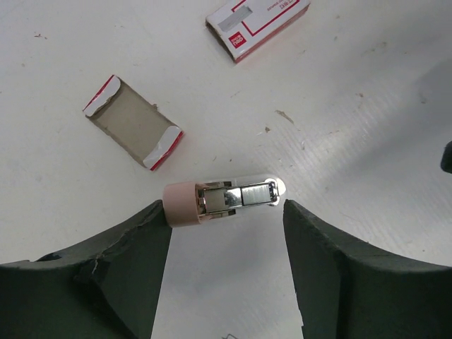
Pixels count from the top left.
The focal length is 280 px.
Q: Measure the width of the box at (134, 123) from the image. In mm, please. Number only.
A: 40
Q: Could you estimate how far the box at (134, 123) is from the camera? In mm, please. Number only.
A: 215
